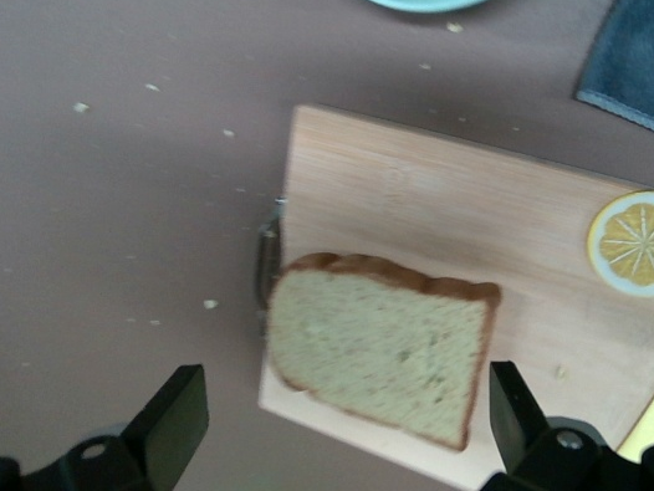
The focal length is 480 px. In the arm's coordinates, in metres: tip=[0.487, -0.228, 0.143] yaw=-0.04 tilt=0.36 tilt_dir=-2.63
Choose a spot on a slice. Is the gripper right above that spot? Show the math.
Slice: at (384, 341)
Going straight down, the gripper lands at: (427, 232)
Offset right in the picture ≈ -0.022 m
Offset up in the picture ≈ -0.067 m
Picture right, in the arm's axes = (cos(yaw), sin(yaw)) = (cos(-0.04), sin(-0.04)) = (0.999, -0.040)
Picture up, in the arm's axes = (-sin(yaw), cos(yaw)) = (0.040, 0.999)
Move = offset right · picture right + offset up · picture up = -0.022 · (0.999, -0.040) + (-0.067) · (0.040, 0.999) = (-0.025, -0.066) m
New position = tip + move = (0.487, -0.228) + (-0.025, -0.066) = (0.462, -0.294) m
Distance to move = √((-0.025)² + (-0.066)²) = 0.071 m
Lined up (within 0.02 m)? 0.071 ≥ 0.02, so no
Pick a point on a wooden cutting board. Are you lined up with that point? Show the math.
Wooden cutting board: at (437, 204)
Going straight down, the gripper lands at: (427, 232)
Offset right in the picture ≈ 0.005 m
Offset up in the picture ≈ 0.017 m
Picture right, in the arm's axes = (cos(yaw), sin(yaw)) = (cos(-0.04), sin(-0.04)) = (0.999, -0.040)
Picture up, in the arm's axes = (-sin(yaw), cos(yaw)) = (0.040, 0.999)
Move = offset right · picture right + offset up · picture up = 0.005 · (0.999, -0.040) + 0.017 · (0.040, 0.999) = (0.006, 0.017) m
New position = tip + move = (0.487, -0.228) + (0.006, 0.017) = (0.493, -0.211) m
Distance to move = √(0.006² + 0.017²) = 0.018 m
Lined up (within 0.02 m)? 0.018 < 0.02, so yes
